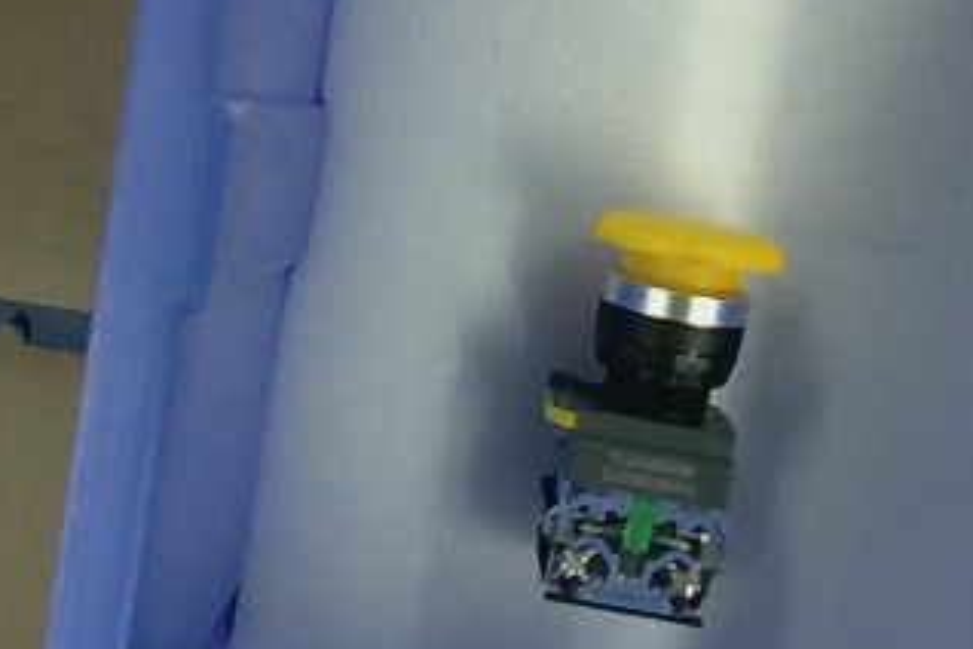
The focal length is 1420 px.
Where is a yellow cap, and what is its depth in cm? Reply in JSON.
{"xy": [671, 252], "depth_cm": 27.0}
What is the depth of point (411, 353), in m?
0.303
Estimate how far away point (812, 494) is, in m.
0.309
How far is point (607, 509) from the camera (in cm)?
27.7
